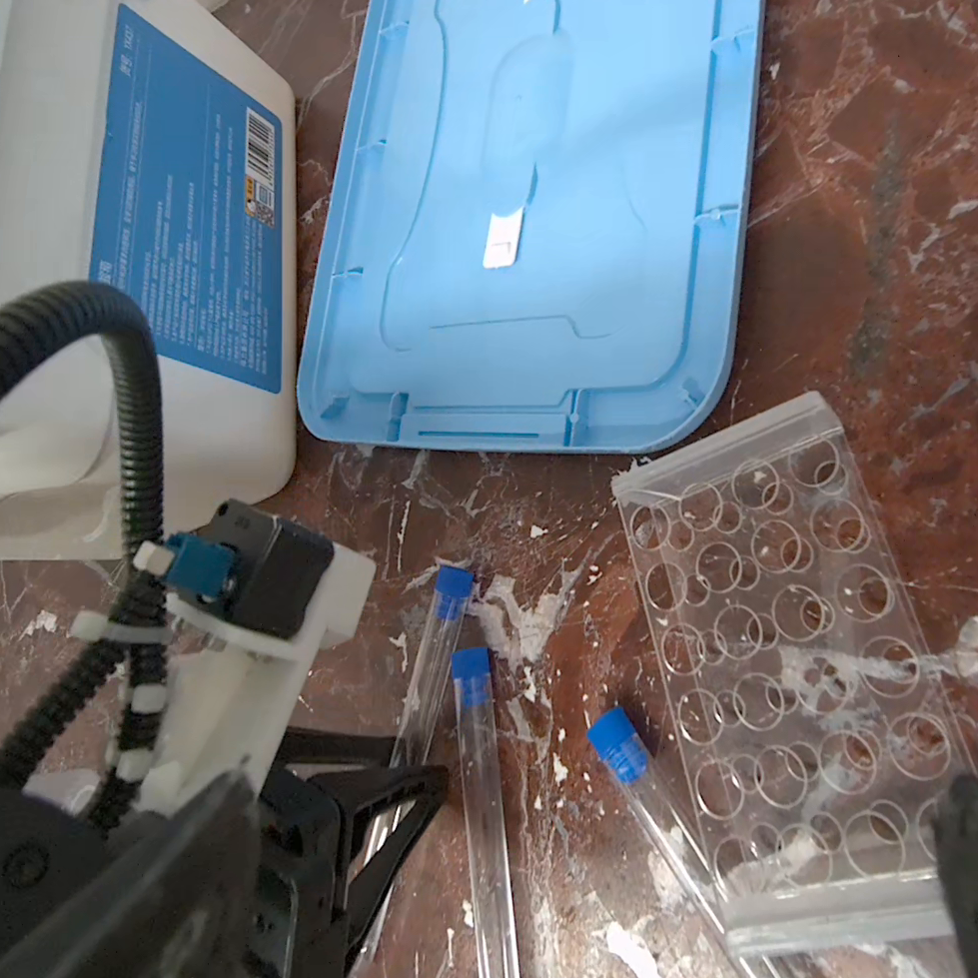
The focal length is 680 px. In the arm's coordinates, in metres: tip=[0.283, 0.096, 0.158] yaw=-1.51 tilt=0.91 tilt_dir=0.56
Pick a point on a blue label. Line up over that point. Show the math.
Blue label: pixel (189, 153)
Going straight down, the gripper lands at: (824, 707)
Gap right in the picture ~ -0.288 m
Gap up in the picture ~ 0.256 m
Picture right, in the arm's axes = (cos(yaw), sin(yaw)) = (cos(-1.51), sin(-1.51)) = (0.061, -0.998)
Picture up, in the arm's axes = (-sin(yaw), cos(yaw)) = (0.998, 0.061)
Move = gap right * picture right + gap up * picture up = -0.288 * (0.061, -0.998) + 0.256 * (0.998, 0.061) = (0.238, 0.303) m
Target = tip + move = (0.283, 0.096) + (0.238, 0.303) = (0.521, 0.399) m
Distance to move = sqrt(0.238**2 + 0.303**2) = 0.385 m
Lined up before the move (within 0.02 m)? 0.385 >= 0.02, so no
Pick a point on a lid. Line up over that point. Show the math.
Lid: pixel (535, 224)
Going straight down, the gripper lands at: (824, 707)
Gap right in the picture ~ -0.111 m
Gap up in the picture ~ 0.196 m
Picture right, in the arm's axes = (cos(yaw), sin(yaw)) = (cos(-1.51), sin(-1.51)) = (0.061, -0.998)
Picture up, in the arm's axes = (-sin(yaw), cos(yaw)) = (0.998, 0.061)
Move = gap right * picture right + gap up * picture up = -0.111 * (0.061, -0.998) + 0.196 * (0.998, 0.061) = (0.189, 0.123) m
Target = tip + move = (0.283, 0.096) + (0.189, 0.123) = (0.472, 0.219) m
Distance to move = sqrt(0.189**2 + 0.123**2) = 0.225 m
Lined up before the move (within 0.02 m)? 0.225 >= 0.02, so no
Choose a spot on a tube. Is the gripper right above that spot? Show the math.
Tube: pixel (483, 781)
Going straight down, the gripper lands at: (824, 707)
Gap right in the picture ~ -0.140 m
Gap up in the picture ~ -0.033 m
Picture right, in the arm's axes = (cos(yaw), sin(yaw)) = (cos(-1.51), sin(-1.51)) = (0.061, -0.998)
Picture up, in the arm's axes = (-sin(yaw), cos(yaw)) = (0.998, 0.061)
Move = gap right * picture right + gap up * picture up = -0.140 * (0.061, -0.998) + (-0.033) * (0.998, 0.061) = (-0.041, 0.138) m
Target = tip + move = (0.283, 0.096) + (-0.041, 0.138) = (0.242, 0.234) m
Distance to move = sqrt((-0.041)**2 + 0.138**2) = 0.144 m
Lined up (within 0.02 m)? 0.144 >= 0.02, so no
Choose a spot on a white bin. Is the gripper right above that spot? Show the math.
White bin: pixel (36, 57)
Going straight down, the gripper lands at: (824, 707)
Gap right in the picture ~ -0.279 m
Gap up in the picture ~ 0.253 m
Picture right, in the arm's axes = (cos(yaw), sin(yaw)) = (cos(-1.51), sin(-1.51)) = (0.061, -0.998)
Picture up, in the arm's axes = (-sin(yaw), cos(yaw)) = (0.998, 0.061)
Move = gap right * picture right + gap up * picture up = -0.279 * (0.061, -0.998) + 0.253 * (0.998, 0.061) = (0.235, 0.294) m
Target = tip + move = (0.283, 0.096) + (0.235, 0.294) = (0.518, 0.390) m
Distance to move = sqrt(0.235**2 + 0.294**2) = 0.376 m
Lined up (within 0.02 m)? 0.376 >= 0.02, so no
